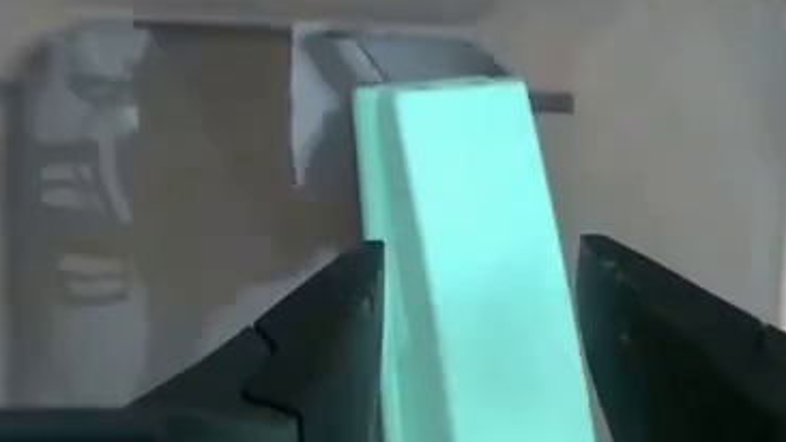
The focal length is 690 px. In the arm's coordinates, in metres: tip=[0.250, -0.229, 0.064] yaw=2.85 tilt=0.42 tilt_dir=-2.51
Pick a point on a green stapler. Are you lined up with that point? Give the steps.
Green stapler: at (460, 271)
Where the gripper would land: (479, 263)
Error right in the image ≈ -0.004 m
Error up in the image ≈ 0.000 m
Image right, in the arm's axes = (cos(yaw), sin(yaw)) = (cos(2.85), sin(2.85)) = (-0.958, 0.287)
Image up, in the arm's axes = (-sin(yaw), cos(yaw)) = (-0.287, -0.958)
Move = error right × image right + error up × image up = -0.004 × (-0.958, 0.287) + 0.000 × (-0.287, -0.958) = (0.004, -0.001) m
Target = tip + move = (0.250, -0.229) + (0.004, -0.001) = (0.254, -0.230) m
Distance to move = √(0.004² + (-0.001)²) = 0.004 m
Lined up (within 0.02 m)? 0.004 < 0.02, so yes
